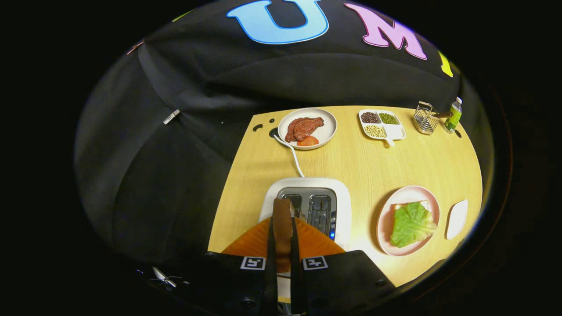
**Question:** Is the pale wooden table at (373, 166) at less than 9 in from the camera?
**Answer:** no

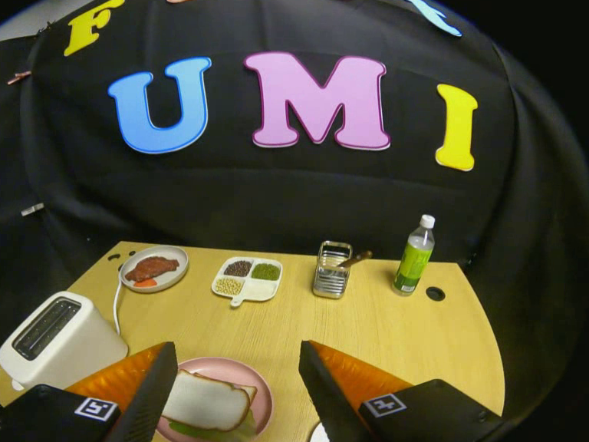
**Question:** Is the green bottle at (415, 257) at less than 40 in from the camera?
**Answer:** yes

